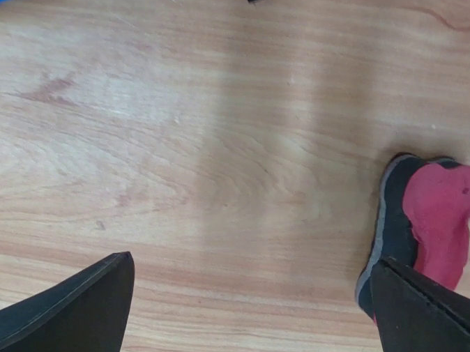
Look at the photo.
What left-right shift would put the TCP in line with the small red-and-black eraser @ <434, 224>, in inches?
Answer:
Something like 2.9 inches to the right.
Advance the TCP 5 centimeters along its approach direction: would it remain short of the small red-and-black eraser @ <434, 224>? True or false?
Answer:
False.
